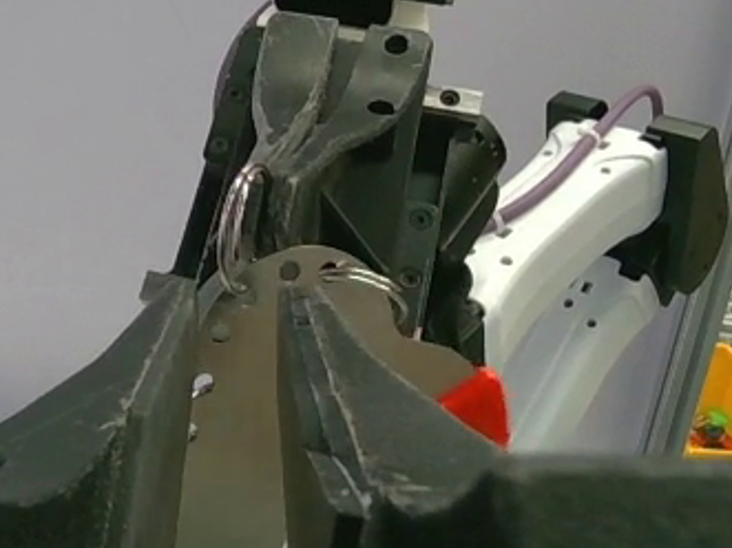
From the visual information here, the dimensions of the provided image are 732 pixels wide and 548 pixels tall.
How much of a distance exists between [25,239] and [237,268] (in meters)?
0.691

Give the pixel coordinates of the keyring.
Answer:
[235,226]

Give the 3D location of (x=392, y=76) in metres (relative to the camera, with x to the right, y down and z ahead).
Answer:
(0.007, -0.055, 0.239)

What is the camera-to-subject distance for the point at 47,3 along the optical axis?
0.704 metres

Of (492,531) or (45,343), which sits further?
(45,343)

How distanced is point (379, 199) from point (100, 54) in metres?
0.569

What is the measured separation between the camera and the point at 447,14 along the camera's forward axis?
73.2 cm

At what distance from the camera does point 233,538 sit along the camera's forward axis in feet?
0.581

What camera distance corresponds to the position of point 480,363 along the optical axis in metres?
0.391

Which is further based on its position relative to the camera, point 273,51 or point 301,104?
point 273,51

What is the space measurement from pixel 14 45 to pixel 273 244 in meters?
0.655

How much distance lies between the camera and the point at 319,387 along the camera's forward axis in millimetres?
98

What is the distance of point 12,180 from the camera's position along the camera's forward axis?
2.496 feet

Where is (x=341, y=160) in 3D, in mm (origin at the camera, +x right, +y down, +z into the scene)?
(-7, -30, 224)

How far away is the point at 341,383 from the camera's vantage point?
0.099m

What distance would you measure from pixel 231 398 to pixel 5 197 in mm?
682

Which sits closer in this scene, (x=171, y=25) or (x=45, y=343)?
(x=171, y=25)

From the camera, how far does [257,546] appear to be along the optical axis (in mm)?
179
